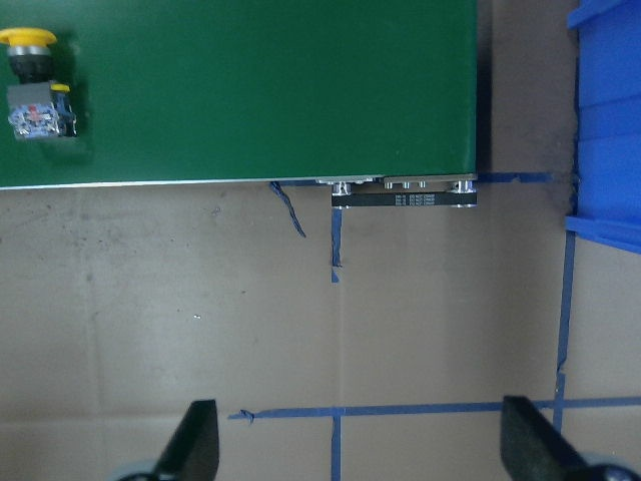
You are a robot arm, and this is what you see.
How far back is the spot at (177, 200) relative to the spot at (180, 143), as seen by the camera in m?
Roughly 0.076 m.
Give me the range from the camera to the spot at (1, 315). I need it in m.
Roughly 0.462 m.
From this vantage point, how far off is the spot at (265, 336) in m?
Roughly 0.475 m.
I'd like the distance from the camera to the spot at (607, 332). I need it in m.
Roughly 0.488 m.
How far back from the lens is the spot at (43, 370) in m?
Roughly 0.472 m.
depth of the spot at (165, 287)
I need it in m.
Roughly 0.464 m.
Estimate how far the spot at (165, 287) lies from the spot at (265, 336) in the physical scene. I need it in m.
Roughly 0.111 m.
